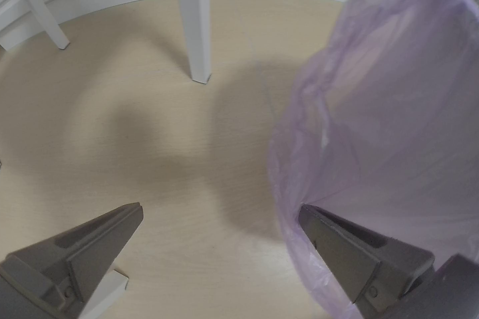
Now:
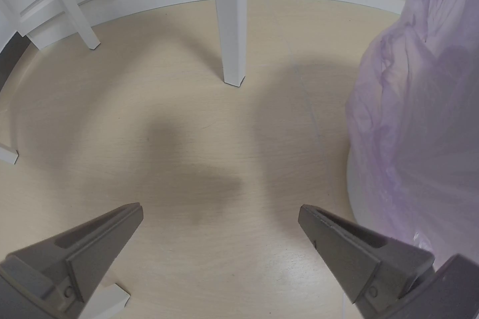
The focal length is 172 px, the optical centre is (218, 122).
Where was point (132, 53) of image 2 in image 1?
[103, 52]
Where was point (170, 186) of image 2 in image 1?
[152, 177]
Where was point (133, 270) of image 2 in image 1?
[128, 256]
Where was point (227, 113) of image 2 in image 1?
[196, 108]
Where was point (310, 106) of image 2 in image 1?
[270, 99]
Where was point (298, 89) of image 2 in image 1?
[259, 83]
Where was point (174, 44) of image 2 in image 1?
[143, 43]
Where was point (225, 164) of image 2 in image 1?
[197, 154]
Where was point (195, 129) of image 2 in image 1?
[168, 124]
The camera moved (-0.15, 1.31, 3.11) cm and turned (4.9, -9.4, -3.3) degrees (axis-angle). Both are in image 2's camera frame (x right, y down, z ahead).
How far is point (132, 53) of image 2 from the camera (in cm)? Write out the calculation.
In image 1: (103, 52)
Lens distortion: too large to triangulate
Depth by eye: about 31.7 cm
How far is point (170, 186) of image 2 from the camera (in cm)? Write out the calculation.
In image 1: (152, 177)
Lens distortion: too large to triangulate
Depth by eye: about 19.5 cm
